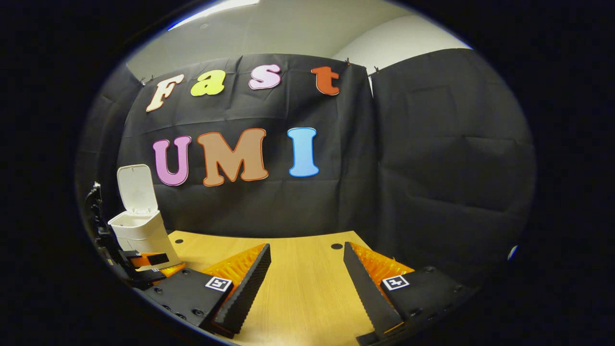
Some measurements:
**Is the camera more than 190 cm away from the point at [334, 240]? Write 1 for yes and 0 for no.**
0

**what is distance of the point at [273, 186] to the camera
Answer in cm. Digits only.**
83.3

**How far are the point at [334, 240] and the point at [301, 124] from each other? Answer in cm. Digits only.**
72.6

